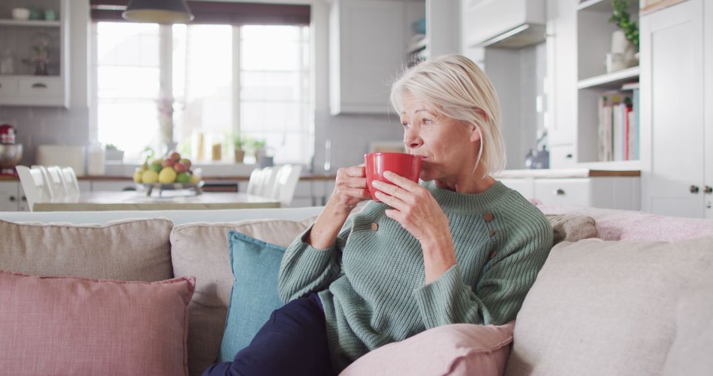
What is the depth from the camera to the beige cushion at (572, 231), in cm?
138.3
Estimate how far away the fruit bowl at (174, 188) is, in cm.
351.7
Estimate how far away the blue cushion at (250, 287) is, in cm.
152.3
